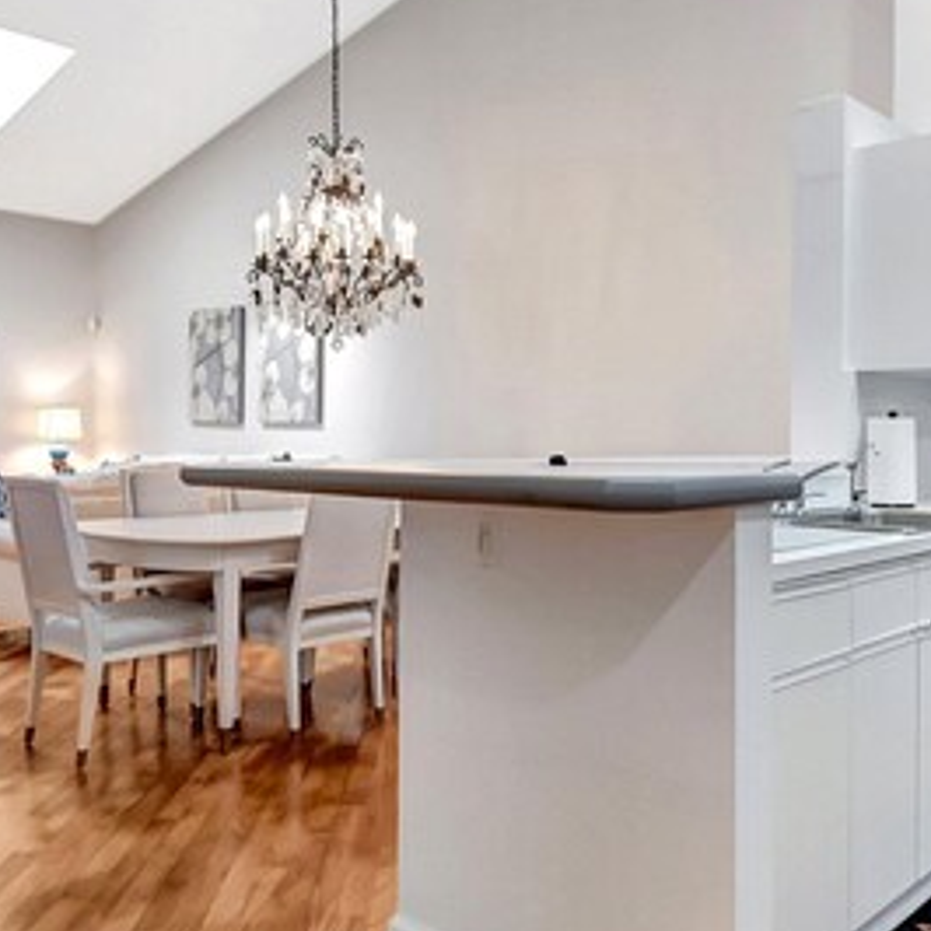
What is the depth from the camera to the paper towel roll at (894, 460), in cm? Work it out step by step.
Edges: (890, 413), (890, 507)
Real span across the line of sight ≈ 31.1 cm
Span in the image = 507 − 413 = 94 px
Focal length ≈ 1080 px
Distance = focal length × real span ÷ span in the image = 1080 × 31.1 ÷ 94 = 357.3 cm
